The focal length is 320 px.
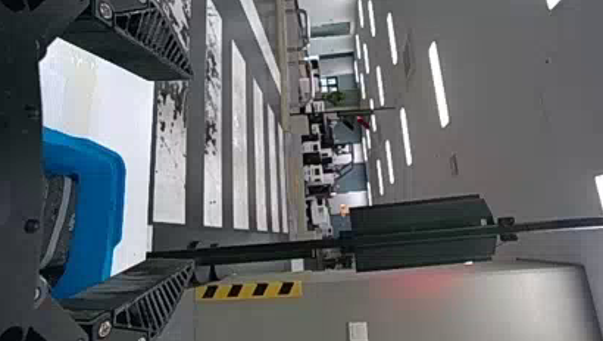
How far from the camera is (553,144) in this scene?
7.446 ft

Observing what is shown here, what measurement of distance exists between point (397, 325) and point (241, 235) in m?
1.999

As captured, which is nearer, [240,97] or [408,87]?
[240,97]

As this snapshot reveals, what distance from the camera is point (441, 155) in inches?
188.42

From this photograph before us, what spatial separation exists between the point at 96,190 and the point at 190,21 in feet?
8.846

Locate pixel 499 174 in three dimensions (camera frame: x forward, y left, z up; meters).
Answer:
(3.108, -1.966, -0.037)

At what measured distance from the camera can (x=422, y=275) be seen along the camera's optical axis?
2.205m

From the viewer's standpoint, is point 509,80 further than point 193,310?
Yes

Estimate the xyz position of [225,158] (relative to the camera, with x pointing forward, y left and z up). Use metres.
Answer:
(3.299, 0.776, 0.129)

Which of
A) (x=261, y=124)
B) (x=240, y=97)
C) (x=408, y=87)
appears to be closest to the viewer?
(x=240, y=97)

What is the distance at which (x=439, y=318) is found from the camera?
2.122 metres

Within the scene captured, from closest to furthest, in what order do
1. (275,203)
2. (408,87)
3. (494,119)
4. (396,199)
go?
(494,119), (275,203), (408,87), (396,199)

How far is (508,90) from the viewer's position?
2820 millimetres

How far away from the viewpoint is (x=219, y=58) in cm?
334.0

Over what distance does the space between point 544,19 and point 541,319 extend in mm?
2093

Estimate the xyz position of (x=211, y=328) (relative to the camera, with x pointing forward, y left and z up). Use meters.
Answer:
(2.301, 0.647, -1.134)

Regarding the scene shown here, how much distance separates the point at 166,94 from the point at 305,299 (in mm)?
1728

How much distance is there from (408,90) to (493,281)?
17.040 feet

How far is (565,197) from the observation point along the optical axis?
2199mm

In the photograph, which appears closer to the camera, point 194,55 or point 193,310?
point 193,310

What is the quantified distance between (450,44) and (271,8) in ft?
14.042

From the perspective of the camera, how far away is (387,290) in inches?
86.96

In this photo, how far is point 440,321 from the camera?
2.114 meters
